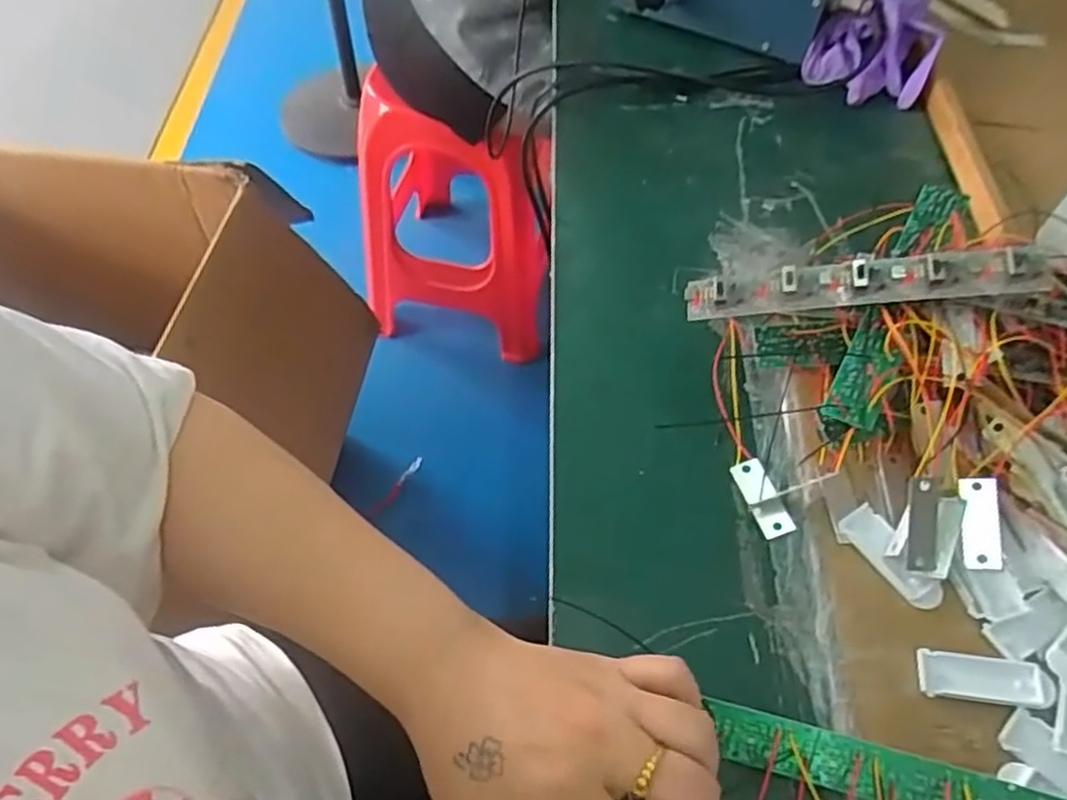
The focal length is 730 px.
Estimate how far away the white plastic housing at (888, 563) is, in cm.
36.2
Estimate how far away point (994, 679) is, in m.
0.33
